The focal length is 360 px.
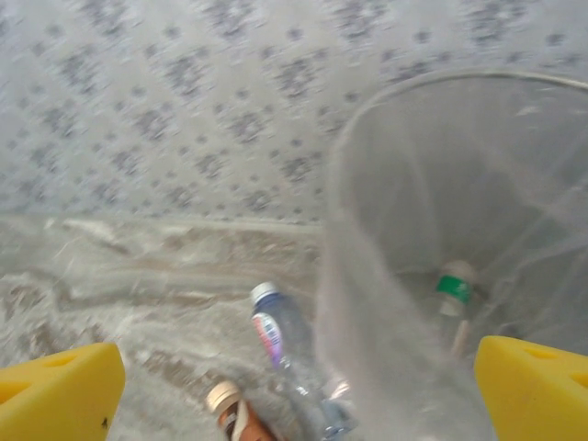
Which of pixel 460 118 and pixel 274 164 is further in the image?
pixel 274 164

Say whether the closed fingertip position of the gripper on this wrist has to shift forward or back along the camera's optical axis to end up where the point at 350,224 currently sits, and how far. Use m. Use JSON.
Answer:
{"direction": "forward", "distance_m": 0.094}

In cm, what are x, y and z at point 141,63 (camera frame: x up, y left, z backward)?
(16.0, 15.8, -36.3)

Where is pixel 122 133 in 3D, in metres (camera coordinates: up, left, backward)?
(0.107, 0.212, -0.439)

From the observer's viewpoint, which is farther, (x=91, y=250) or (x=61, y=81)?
(x=91, y=250)

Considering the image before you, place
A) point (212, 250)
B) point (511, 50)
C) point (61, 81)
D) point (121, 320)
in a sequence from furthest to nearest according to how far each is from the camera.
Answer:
point (212, 250) > point (121, 320) > point (61, 81) > point (511, 50)

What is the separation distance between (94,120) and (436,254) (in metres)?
0.439

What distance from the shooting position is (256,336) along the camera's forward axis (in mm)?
436

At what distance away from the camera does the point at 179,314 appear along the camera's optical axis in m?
0.455

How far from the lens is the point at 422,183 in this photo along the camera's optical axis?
323 mm

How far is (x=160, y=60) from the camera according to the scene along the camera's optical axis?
1.176 ft

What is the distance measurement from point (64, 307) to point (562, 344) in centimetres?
57.8

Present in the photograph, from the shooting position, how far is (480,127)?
0.298 m

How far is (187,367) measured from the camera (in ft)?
1.363

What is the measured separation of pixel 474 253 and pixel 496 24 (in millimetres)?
228

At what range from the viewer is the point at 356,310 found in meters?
0.182

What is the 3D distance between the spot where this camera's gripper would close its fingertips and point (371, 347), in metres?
0.092

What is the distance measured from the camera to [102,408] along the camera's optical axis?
8.5cm

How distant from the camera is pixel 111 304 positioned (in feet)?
1.523

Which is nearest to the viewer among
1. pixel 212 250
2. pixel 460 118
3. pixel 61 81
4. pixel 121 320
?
pixel 460 118

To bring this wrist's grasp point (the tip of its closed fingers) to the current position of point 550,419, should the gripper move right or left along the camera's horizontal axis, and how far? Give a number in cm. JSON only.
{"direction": "right", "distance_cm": 4.8}

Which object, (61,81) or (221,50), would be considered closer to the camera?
(221,50)

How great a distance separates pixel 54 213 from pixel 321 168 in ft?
1.396

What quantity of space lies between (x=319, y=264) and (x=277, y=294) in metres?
0.094

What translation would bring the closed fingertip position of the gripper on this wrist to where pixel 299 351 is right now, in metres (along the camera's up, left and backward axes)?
(-0.101, -0.004, -0.280)

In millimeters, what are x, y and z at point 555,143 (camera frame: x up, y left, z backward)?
(64, -217, -296)

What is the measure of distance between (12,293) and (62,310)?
0.266ft
